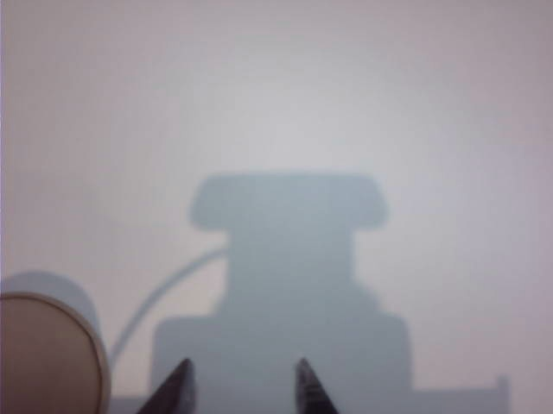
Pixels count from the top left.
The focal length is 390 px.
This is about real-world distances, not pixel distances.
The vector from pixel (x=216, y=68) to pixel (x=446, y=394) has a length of 7 inches.
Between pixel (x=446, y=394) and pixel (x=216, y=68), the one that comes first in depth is pixel (x=446, y=394).
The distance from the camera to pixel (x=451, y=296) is 7 inches.
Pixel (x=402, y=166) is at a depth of 7 inches.
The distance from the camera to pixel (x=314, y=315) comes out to 7 inches.
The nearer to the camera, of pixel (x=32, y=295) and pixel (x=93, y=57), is pixel (x=32, y=295).
